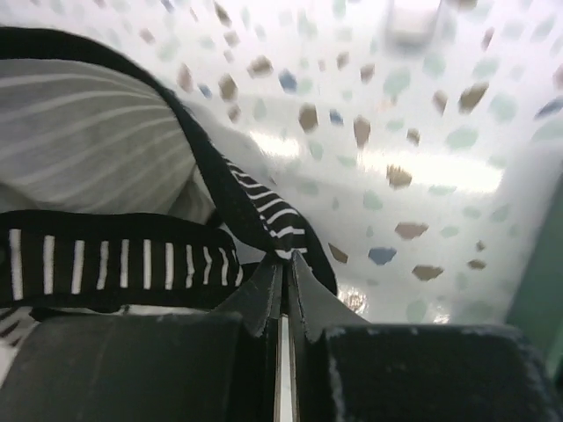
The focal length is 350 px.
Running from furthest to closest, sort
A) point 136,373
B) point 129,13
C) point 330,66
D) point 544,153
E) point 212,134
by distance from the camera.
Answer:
point 129,13
point 212,134
point 330,66
point 544,153
point 136,373

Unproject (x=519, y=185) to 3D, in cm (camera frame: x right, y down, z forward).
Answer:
(14.9, -2.0, 22.1)

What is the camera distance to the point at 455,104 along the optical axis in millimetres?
231

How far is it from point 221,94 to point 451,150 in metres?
0.178

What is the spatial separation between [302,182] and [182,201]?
3.68 inches

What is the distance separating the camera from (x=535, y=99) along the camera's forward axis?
0.218 metres

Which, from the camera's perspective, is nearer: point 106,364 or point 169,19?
point 106,364

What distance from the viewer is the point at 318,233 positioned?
256mm

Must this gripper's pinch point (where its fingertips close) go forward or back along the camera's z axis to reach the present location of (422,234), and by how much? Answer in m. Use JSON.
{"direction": "forward", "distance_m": 0.088}

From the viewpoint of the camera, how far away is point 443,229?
0.766ft

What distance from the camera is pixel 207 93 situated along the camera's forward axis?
28.0cm

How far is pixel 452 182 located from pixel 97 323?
23.8 cm

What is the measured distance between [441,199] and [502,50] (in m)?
0.103

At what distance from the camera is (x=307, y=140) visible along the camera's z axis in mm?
258

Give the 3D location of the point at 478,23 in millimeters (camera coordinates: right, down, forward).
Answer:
(126, -128, 226)

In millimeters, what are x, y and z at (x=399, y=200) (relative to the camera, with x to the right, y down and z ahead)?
(78, -11, 241)

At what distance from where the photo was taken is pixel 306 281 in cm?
10.4

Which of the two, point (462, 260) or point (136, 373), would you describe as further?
point (462, 260)

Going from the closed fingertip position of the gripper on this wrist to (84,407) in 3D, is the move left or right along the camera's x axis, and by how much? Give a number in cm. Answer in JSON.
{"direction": "left", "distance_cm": 1.6}

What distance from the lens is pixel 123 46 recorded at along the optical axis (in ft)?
0.991

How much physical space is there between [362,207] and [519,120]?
0.114m

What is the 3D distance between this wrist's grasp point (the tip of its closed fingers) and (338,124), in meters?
0.138

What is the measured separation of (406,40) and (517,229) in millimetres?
147

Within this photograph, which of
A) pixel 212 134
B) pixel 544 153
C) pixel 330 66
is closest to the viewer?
pixel 544 153

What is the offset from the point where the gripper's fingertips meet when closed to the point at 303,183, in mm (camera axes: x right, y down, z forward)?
(12, -43, 110)

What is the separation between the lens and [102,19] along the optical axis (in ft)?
1.010

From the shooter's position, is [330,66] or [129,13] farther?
[129,13]
